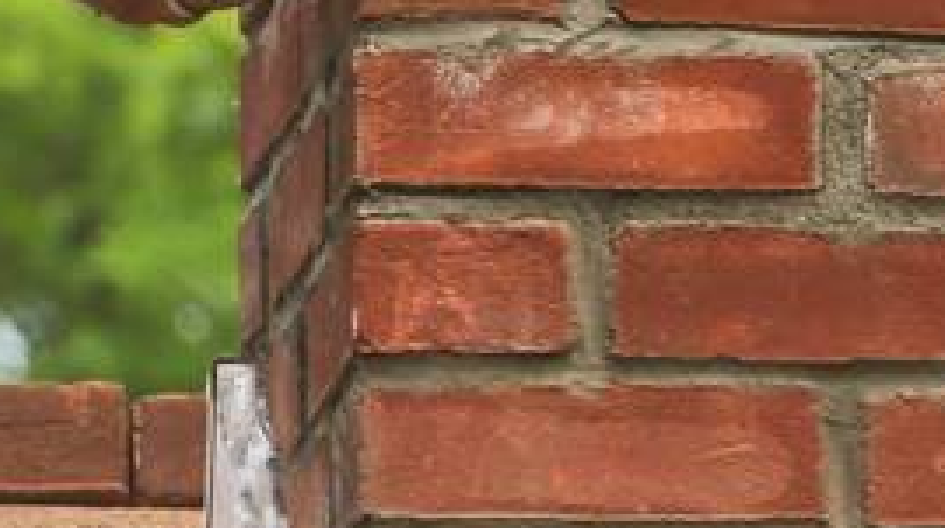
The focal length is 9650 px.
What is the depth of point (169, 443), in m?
9.562
